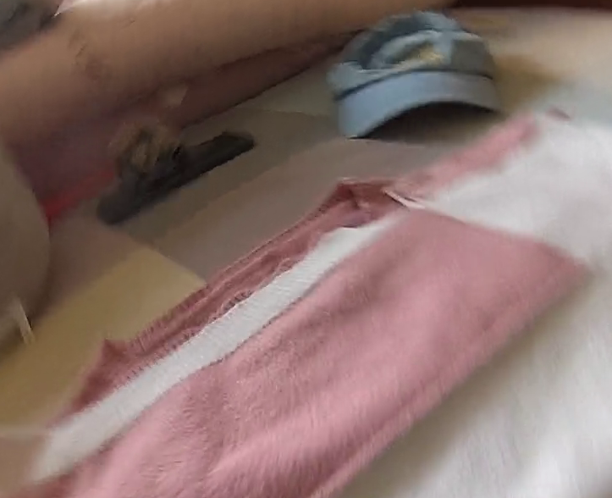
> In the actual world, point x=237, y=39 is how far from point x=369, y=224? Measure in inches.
18.8
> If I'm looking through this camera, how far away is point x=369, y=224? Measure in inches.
14.6
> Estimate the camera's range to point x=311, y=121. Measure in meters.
0.637
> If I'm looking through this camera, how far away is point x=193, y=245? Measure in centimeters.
46.5
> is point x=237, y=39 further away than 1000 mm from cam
Nope
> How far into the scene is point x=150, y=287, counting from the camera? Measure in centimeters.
42.7
